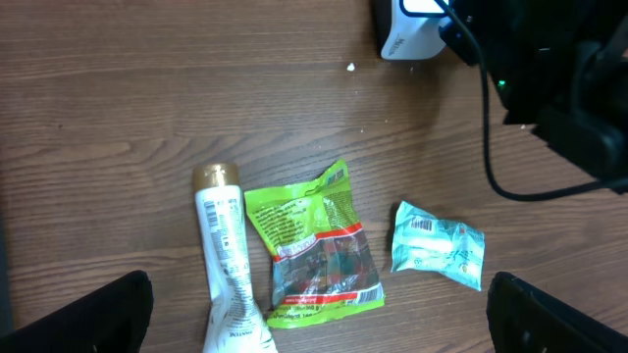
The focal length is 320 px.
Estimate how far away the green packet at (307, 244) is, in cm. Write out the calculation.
True span ≈ 15.3 cm
Endpoints: (290, 186), (329, 320)
Apparent span = sqrt((329 - 290)^2 + (320 - 186)^2) = 140 px
Depth = focal length * true span / apparent span = 320 * 15.3 / 140 = 35.0 cm
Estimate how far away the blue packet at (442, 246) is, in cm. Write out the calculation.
True span ≈ 10.5 cm
Endpoints: (393, 235), (483, 255)
Apparent span = sqrt((483 - 393)^2 + (255 - 235)^2) = 92 px
Depth = focal length * true span / apparent span = 320 * 10.5 / 92 = 36.5 cm
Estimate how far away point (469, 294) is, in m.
0.41
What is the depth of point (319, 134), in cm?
40.3
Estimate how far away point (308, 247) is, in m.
0.34
